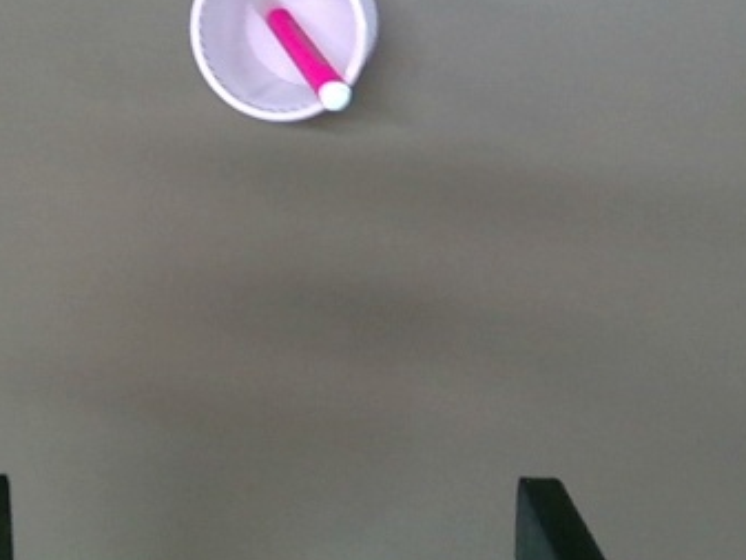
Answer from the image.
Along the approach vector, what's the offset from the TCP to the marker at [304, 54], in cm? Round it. 29
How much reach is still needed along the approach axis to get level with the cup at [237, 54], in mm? 344
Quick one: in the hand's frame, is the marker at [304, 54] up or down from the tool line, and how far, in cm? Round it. up 10
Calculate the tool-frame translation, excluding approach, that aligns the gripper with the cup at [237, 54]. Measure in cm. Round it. left 4, up 10
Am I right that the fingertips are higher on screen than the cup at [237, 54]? no
